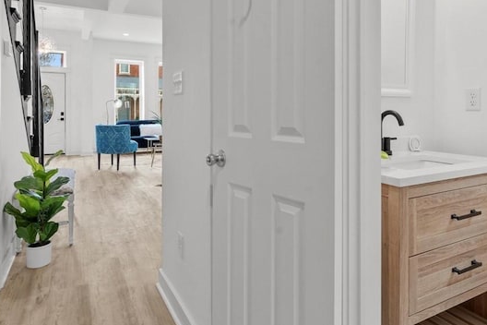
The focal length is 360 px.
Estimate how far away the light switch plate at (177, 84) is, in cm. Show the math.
Edges: (177, 71), (177, 94)
Real span ≈ 12.0 cm
Span in pixels = 94 − 71 = 23 px
Distance from the camera = focal length × real span / span in pixels = 360 × 12.0 / 23 = 187.8 cm
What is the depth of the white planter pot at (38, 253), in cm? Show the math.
Edges: (51, 242), (27, 267)
Real span ≈ 24.5 cm
Span in pixels = √((51 − 27)² + (267 − 242)²) = 35 px
Distance from the camera = focal length × real span / span in pixels = 360 × 24.5 / 35 = 252.0 cm
